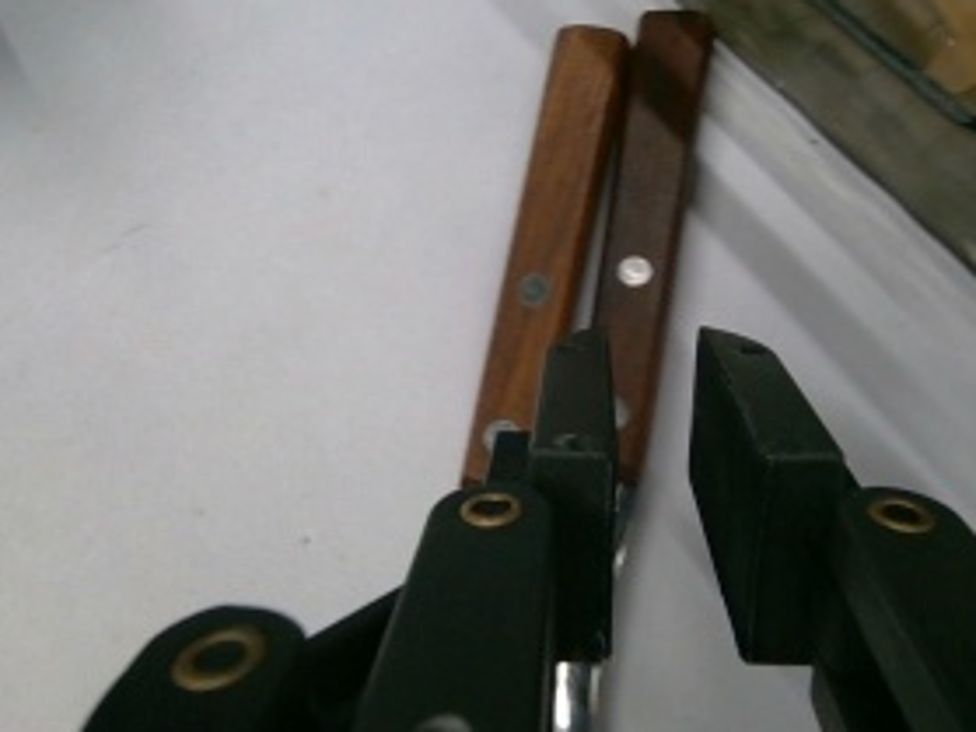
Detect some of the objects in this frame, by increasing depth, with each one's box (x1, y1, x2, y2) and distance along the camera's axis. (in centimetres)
wooden handle knife: [462, 25, 630, 483], 14.6 cm
wooden handle knife: [591, 11, 714, 487], 15.1 cm

